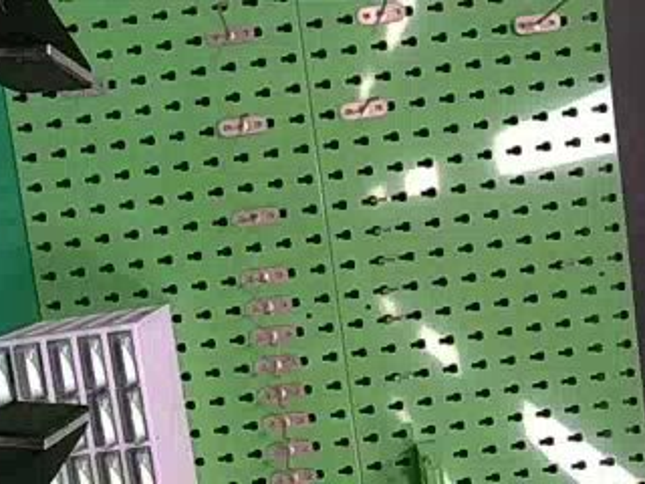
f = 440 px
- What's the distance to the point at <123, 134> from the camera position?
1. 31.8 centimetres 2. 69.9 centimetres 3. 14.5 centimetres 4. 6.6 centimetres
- 2
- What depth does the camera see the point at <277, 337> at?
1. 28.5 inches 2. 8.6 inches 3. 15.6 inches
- 1
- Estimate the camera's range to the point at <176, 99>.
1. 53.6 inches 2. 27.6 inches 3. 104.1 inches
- 2
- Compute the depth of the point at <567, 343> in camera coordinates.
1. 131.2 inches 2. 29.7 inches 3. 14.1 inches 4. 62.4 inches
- 2
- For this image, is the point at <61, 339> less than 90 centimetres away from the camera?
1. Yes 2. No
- 1
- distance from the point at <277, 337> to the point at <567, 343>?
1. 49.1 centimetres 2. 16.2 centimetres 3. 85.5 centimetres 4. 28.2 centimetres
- 1
